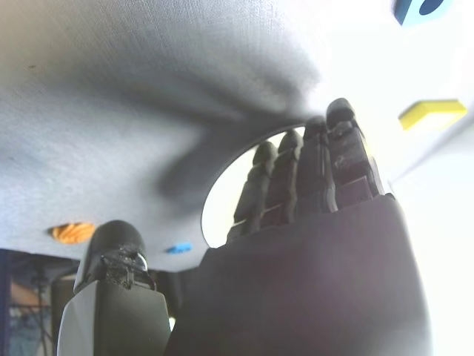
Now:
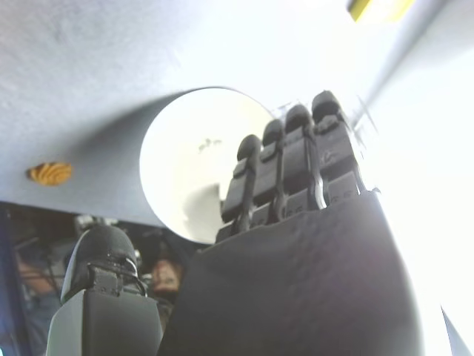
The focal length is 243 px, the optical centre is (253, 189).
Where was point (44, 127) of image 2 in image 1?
[81, 197]
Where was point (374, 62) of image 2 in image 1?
[408, 154]
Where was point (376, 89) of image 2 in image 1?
[403, 172]
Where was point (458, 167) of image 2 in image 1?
out of view
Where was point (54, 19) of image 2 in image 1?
[124, 120]
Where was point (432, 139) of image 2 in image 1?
[459, 232]
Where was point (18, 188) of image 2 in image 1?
[34, 241]
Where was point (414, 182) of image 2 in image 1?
[436, 270]
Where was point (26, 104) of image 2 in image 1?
[70, 180]
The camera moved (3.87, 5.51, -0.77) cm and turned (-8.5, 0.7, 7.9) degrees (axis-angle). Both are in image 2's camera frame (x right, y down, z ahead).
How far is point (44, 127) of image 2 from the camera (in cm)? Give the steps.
Same point in image 1: (81, 197)
Lens distortion: small
Corrected for the turn = (81, 197) rotated by (8.5, -0.7, -7.9) degrees = (77, 185)
Shift in y = 185 - 127 = 58 px
Pixels from centre = 185 - 189 = -4 px
Depth = (focal length · move down - pixels from centre · move ahead) / shift = (243 · 5.51 - (-4) · (-0.77)) / 58 = (1338.93 - 3.08) / 58 = 1335.85 / 58 = 23.0 cm
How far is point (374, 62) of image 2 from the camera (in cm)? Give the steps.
Same point in image 1: (408, 154)
Lens distortion: small
Corrected for the turn = (408, 154) rotated by (8.5, -0.7, -7.9) degrees = (401, 95)
Shift in y = 95 - 62 = 33 px
Pixels from centre = 95 - 189 = -94 px
Depth = (focal length · move down - pixels from centre · move ahead) / shift = (243 · 5.51 - (-94) · (-0.77)) / 33 = (1338.93 - 72.38) / 33 = 1266.55 / 33 = 38.4 cm
